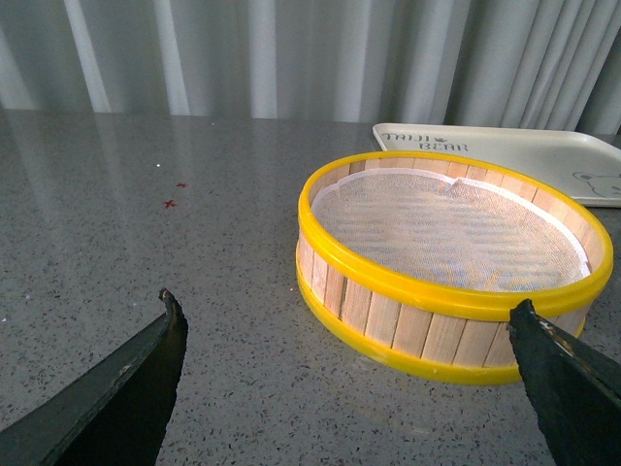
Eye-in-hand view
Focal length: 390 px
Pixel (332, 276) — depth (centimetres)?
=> approx. 24.1 cm
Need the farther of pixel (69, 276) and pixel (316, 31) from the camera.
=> pixel (316, 31)
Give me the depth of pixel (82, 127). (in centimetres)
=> approx. 63.9 cm
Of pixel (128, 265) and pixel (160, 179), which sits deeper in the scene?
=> pixel (160, 179)
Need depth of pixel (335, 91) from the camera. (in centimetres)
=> approx. 69.6 cm
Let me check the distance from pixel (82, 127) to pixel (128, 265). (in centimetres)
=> approx. 44.6 cm
